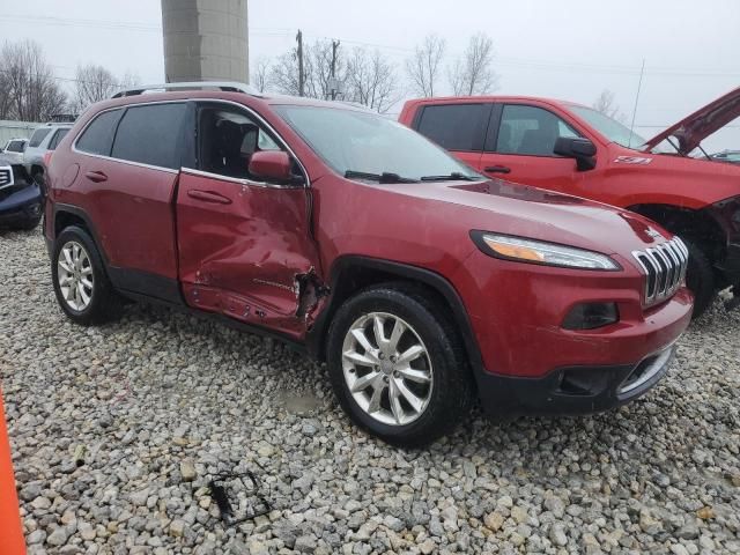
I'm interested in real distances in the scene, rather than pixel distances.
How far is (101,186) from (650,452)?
12.2 ft

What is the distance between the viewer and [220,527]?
2242mm

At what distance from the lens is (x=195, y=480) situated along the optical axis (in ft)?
8.25

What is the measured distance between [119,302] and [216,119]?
1703mm

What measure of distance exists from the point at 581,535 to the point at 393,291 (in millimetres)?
1275

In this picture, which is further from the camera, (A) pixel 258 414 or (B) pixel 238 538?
(A) pixel 258 414

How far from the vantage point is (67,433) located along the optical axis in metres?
2.88

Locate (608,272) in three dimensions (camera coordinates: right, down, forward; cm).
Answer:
(96, -2, 229)

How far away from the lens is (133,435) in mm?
2854

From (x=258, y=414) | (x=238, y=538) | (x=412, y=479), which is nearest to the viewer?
(x=238, y=538)

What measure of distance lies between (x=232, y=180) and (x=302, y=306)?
2.76 feet

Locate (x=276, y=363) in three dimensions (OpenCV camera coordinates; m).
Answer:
(-0.61, 0.57, 3.73)

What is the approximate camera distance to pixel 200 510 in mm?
2326

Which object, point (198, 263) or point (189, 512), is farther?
point (198, 263)

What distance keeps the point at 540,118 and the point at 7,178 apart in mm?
7358

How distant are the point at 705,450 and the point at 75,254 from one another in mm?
4247

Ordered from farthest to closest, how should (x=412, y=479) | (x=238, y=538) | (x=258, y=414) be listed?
(x=258, y=414), (x=412, y=479), (x=238, y=538)

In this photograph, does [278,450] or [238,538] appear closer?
[238,538]

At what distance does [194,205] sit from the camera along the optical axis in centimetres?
332

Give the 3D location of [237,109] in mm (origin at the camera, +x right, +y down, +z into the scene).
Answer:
(-776, -986, 3332)

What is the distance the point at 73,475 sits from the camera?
253 cm

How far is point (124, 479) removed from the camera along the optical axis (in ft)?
8.25

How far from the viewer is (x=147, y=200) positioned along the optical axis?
3.57m
